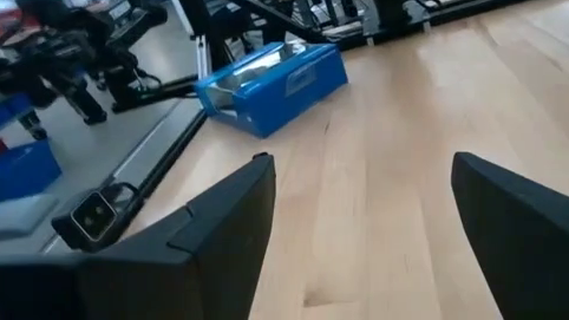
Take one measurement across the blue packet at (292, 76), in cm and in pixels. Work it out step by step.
Real size ≈ 21.7 cm
Edges: (216, 117), (339, 52)
Size in the image = sqrt((339 - 216)^2 + (117 - 52)^2) = 139 px
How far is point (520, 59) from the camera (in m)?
0.490
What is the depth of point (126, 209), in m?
0.448
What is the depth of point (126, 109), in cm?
83.0
